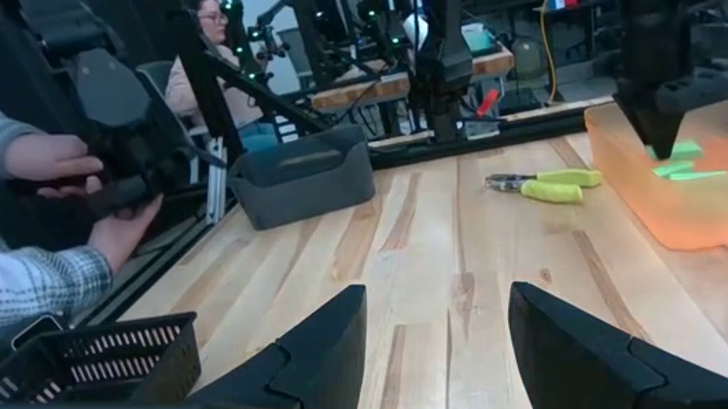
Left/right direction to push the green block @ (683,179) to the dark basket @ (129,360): left.
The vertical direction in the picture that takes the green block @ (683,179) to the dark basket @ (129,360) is down.
